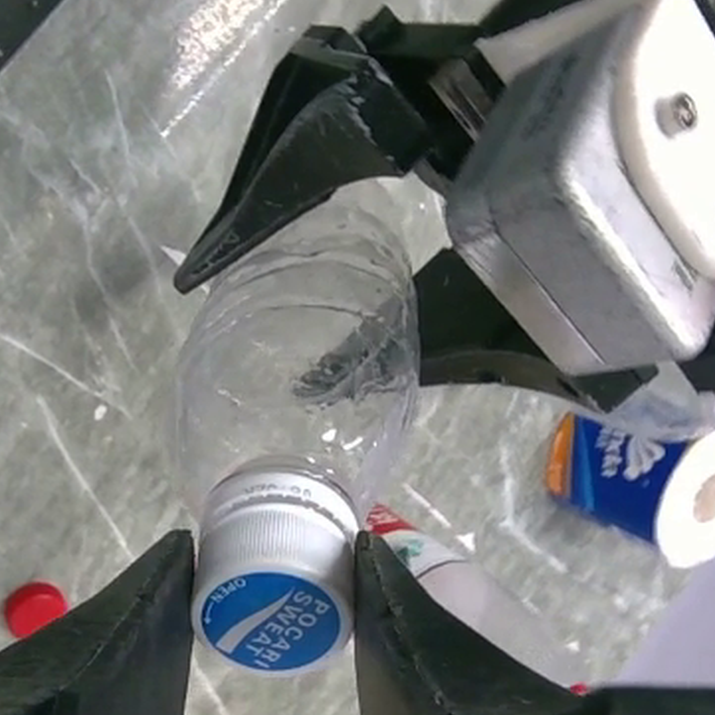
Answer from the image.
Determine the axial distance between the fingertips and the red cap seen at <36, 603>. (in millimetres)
around 119 mm
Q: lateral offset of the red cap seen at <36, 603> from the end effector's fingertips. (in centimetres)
13.4 cm to the left
